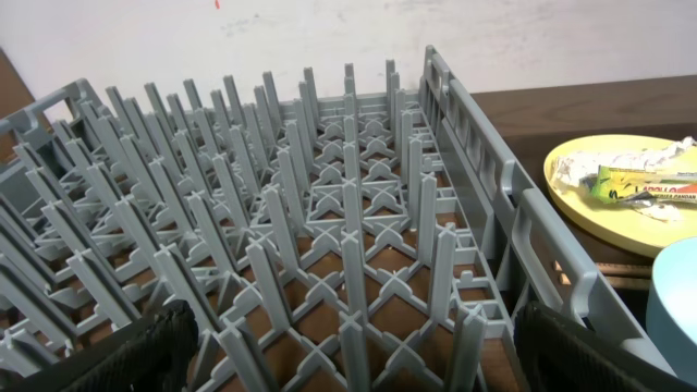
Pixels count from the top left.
(1) Is the surface at (x=648, y=143) nearer than 500 millimeters to the camera or not?
Solution: Yes
(2) Is the surface at (x=51, y=56) nearer than 800 millimeters to the camera or not?
Solution: Yes
(3) Is the surface at (x=508, y=296) nearer than 420 millimeters to the camera or not?
Solution: Yes
(4) Is the surface at (x=245, y=112) nearer than 700 millimeters to the camera or not?
Solution: Yes
(5) Is the surface at (x=203, y=182) nearer than 570 millimeters to the camera or not?
Solution: Yes
(6) Is the surface at (x=399, y=92) nearer than 200 millimeters to the camera or not?
Solution: No
(7) Distance between the surface at (x=399, y=92) and the surface at (x=508, y=296) please
Solution: 279 millimeters
